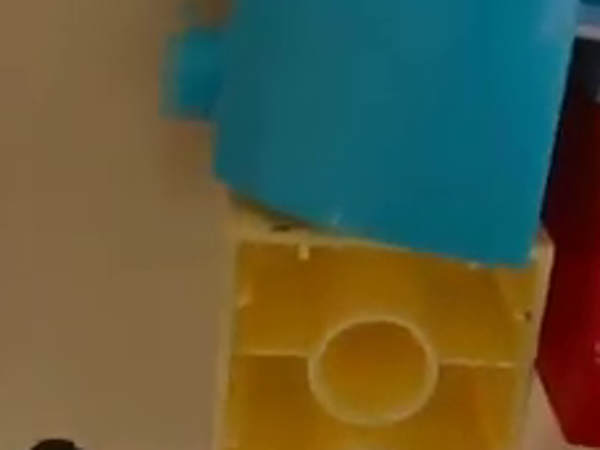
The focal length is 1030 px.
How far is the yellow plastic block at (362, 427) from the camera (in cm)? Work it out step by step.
True size ≈ 3.3 cm
Endpoints: (216, 419), (520, 436)
Apparent size = √((520 − 216)² + (436 − 419)²) = 304 px
Depth = focal length × true size / apparent size = 1030 × 3.3 / 304 = 11.2 cm
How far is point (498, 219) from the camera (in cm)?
9.3
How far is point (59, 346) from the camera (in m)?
0.132
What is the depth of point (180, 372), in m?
0.133
